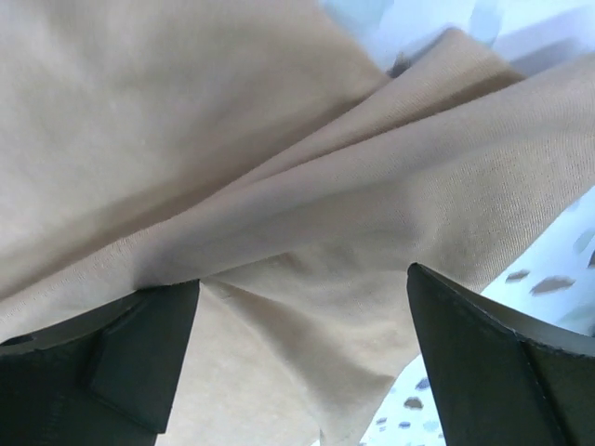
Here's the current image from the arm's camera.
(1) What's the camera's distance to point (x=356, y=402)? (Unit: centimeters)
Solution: Approximately 21.3 cm.
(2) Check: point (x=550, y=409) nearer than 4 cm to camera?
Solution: No.
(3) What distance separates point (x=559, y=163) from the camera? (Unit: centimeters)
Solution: Approximately 12.6 cm.
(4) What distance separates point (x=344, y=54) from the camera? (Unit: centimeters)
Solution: Approximately 10.4 cm.
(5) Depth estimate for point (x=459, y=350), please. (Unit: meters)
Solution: Approximately 0.099 m.
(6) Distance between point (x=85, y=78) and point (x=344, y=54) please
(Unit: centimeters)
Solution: Approximately 7.4 cm.
